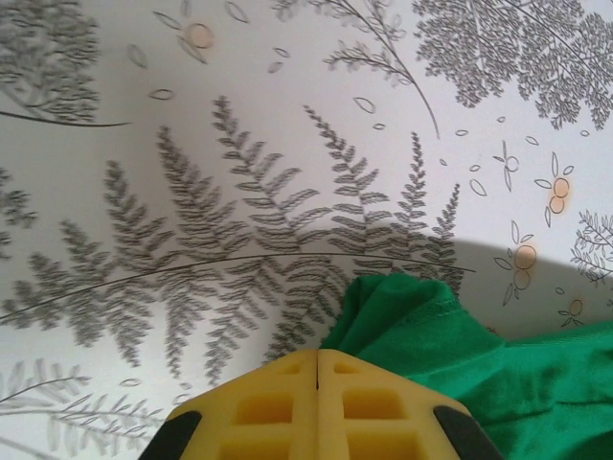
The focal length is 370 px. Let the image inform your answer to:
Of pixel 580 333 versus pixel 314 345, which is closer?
pixel 314 345

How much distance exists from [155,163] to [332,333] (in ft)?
0.269

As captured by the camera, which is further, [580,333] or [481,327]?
[580,333]

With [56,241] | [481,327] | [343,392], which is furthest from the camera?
[481,327]

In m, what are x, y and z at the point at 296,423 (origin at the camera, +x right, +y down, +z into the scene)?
(-0.002, 0.031, 0.060)

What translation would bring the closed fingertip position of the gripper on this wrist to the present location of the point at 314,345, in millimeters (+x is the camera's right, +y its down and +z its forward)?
(0, 7, 40)

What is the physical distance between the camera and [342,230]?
0.440 ft

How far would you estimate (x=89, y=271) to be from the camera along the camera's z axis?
0.108 m

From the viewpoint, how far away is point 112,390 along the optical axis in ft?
0.368

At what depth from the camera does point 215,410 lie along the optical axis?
0.064 m

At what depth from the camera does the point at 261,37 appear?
0.393ft

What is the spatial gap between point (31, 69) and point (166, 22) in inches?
1.53

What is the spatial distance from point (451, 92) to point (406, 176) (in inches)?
1.54

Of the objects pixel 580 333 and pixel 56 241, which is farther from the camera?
pixel 580 333

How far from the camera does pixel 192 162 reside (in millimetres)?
116

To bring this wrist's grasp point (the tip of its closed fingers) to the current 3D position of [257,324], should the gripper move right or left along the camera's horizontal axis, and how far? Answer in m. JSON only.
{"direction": "left", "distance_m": 0.020}

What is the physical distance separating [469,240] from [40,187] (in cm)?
15.1

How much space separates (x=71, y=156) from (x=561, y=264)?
0.200 m

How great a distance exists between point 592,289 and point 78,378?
219 mm

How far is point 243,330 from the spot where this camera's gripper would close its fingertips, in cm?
3.9

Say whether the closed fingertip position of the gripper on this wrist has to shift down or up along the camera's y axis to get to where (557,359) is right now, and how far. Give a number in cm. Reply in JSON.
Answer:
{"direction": "down", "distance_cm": 2.2}

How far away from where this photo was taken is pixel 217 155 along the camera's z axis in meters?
0.118

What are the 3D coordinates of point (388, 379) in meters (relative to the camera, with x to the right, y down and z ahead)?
(0.015, 0.029, 0.073)

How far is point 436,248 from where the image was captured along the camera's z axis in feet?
0.486

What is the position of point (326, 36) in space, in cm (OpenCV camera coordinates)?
(0.6, -6.6, 12.7)

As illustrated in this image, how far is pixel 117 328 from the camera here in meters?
0.112

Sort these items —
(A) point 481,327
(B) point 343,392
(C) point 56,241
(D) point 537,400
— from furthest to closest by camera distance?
(D) point 537,400 > (A) point 481,327 > (C) point 56,241 > (B) point 343,392
